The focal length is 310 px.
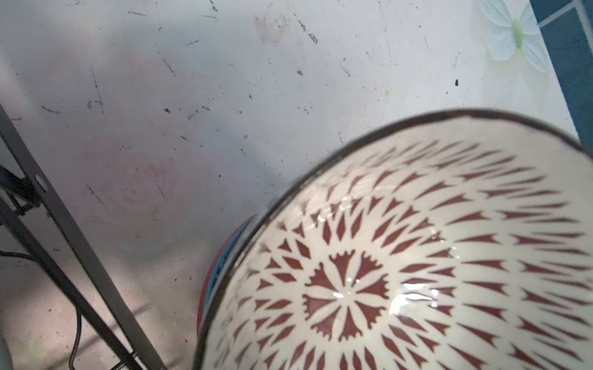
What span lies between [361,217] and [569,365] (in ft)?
0.223

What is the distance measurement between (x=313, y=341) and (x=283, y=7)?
239 millimetres

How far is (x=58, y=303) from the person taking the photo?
15.0 cm

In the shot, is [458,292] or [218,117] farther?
[218,117]

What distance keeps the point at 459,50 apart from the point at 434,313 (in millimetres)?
291

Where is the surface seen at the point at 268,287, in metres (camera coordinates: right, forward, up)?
(-0.010, 0.101, -0.032)

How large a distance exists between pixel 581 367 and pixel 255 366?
0.092m

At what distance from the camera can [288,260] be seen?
10.5 cm

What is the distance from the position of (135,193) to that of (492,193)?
176 mm

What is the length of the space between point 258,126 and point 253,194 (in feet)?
0.156

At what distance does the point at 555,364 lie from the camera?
0.339 feet

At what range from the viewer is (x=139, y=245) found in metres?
0.178

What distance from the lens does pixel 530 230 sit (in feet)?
0.332

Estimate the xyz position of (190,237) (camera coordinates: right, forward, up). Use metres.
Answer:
(-0.070, 0.193, -0.033)

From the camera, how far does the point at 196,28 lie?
0.745ft

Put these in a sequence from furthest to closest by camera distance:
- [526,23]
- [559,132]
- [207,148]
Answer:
[526,23] → [207,148] → [559,132]

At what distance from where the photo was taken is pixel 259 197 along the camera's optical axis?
221 mm

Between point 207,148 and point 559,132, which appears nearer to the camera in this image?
point 559,132

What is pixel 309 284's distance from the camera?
0.112 meters

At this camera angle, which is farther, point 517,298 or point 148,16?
point 148,16

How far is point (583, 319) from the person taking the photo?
10.0cm

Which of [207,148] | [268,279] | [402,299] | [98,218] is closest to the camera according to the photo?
[268,279]

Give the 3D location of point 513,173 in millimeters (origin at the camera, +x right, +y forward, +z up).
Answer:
(53, 92, 2)
